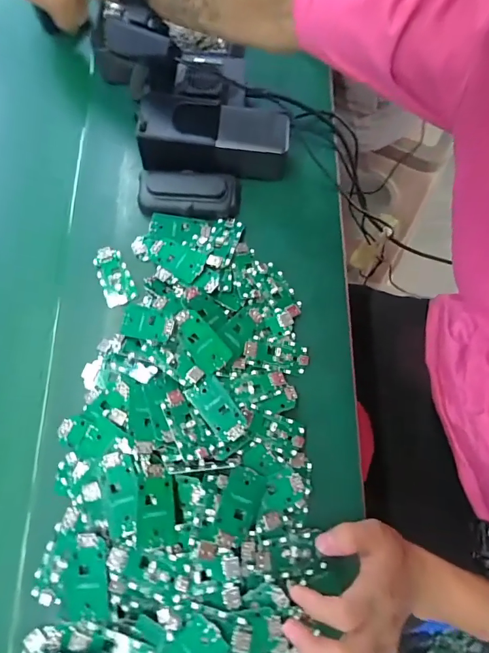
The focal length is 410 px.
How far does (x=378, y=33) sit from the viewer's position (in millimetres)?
263

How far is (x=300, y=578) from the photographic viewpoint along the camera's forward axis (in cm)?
33.3

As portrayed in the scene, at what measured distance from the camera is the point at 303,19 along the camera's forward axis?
0.956ft

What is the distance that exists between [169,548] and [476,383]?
1.153 feet

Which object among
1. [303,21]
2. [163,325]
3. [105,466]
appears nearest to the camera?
[303,21]

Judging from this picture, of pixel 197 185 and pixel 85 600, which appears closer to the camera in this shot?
pixel 85 600

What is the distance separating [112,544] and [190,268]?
0.25 m

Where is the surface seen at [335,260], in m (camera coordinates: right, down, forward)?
(0.098, -0.071, 0.440)

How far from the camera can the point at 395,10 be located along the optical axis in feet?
0.82

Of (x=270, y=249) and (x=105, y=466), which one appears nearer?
(x=105, y=466)

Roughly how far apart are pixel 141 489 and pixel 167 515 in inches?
1.21

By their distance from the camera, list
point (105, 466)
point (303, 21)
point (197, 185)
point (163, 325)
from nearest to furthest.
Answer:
point (303, 21), point (105, 466), point (163, 325), point (197, 185)

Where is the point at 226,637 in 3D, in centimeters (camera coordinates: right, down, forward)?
(-1.4, 23.4, 30.5)

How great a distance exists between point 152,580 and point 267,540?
3.72 inches

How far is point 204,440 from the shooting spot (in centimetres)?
35.2

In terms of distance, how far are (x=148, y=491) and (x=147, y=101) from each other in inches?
14.93

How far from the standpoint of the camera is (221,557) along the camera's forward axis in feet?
1.07

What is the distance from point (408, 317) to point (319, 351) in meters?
0.28

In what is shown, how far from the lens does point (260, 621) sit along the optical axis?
313 mm

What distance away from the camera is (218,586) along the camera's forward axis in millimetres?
321

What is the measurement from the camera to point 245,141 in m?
0.42

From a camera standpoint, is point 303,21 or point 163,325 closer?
point 303,21

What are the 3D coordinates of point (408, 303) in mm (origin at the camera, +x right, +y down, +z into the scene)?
(250, -34, 620)
